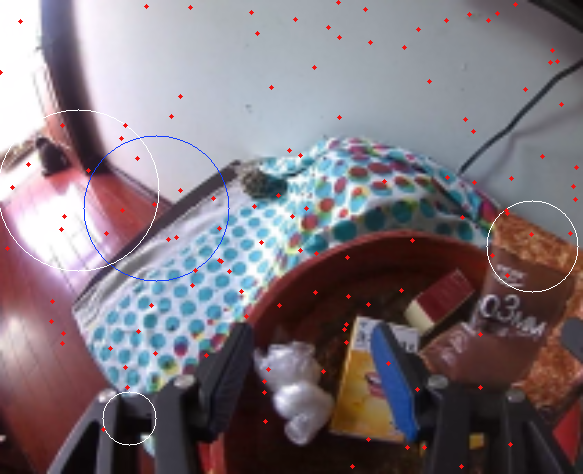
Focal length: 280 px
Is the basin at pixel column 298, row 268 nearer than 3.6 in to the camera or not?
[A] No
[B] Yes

A

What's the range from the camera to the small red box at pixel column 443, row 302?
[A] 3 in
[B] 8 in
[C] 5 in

B

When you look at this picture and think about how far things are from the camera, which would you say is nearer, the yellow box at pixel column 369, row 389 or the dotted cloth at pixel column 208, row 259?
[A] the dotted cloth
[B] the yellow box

B

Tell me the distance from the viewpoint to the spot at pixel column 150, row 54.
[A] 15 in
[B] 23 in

B

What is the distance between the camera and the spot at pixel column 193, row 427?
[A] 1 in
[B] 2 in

B

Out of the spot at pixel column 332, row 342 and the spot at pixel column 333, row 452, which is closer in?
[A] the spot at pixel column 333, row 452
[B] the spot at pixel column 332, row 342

A

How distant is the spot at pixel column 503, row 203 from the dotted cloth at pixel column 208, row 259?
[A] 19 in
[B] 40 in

A

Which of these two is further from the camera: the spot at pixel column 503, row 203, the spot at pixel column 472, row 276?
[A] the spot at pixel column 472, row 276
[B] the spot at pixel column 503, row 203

B

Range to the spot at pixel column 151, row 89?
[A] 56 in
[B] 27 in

B

